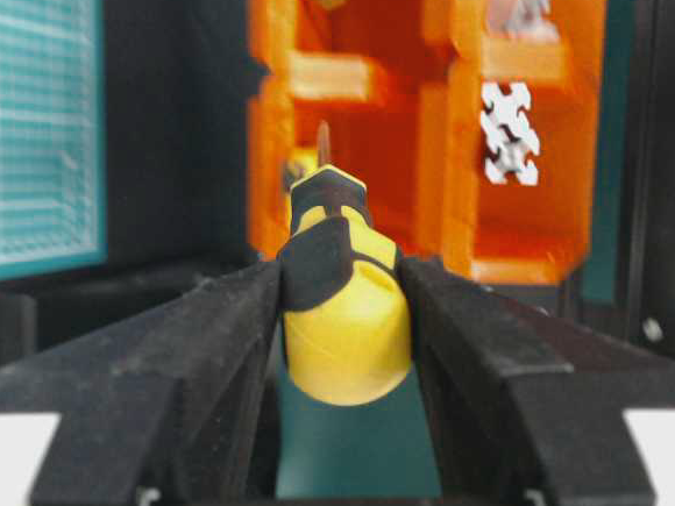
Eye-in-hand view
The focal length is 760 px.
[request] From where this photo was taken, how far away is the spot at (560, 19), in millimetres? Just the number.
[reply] 439
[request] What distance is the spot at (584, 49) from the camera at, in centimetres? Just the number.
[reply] 43.6
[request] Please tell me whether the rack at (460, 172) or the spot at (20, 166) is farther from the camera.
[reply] spot at (20, 166)
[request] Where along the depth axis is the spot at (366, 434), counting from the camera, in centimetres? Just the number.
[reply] 61.5
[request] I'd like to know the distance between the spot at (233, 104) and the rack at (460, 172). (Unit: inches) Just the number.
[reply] 12.6
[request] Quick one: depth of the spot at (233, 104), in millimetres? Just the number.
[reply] 635
